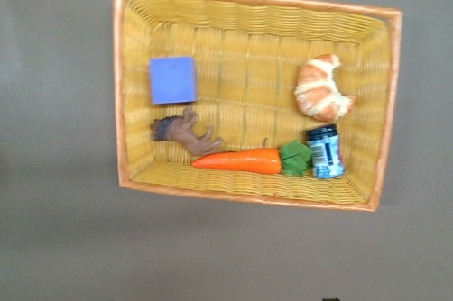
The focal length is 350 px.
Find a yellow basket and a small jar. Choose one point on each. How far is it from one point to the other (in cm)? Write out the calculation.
Yellow basket: pixel (125, 86), depth ≈ 49.7 cm
Small jar: pixel (325, 151), depth ≈ 51.9 cm
Offset across the image ≈ 30.3 cm
Depth offset = 51.9 - 49.7 = 2.2 cm
Total distance = √(offset across the image² + depth offset²) = √(30.3² + 2.2²) = 30.4 cm
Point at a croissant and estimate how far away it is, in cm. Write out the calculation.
Position in the image: (323, 89)
Opposite edges: (309, 59), (333, 121)
Size in the image = √((333 - 309)² + (121 - 59)²) = 66 px
Physical size ≈ 9.6 cm
Depth = focal length · physical size / size in the image = 350 · 9.6 / 66 = 50.9 cm
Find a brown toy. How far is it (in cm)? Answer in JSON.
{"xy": [183, 132], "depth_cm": 53.5}
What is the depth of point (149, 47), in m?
0.529
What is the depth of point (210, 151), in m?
0.553
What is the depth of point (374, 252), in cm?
59.4
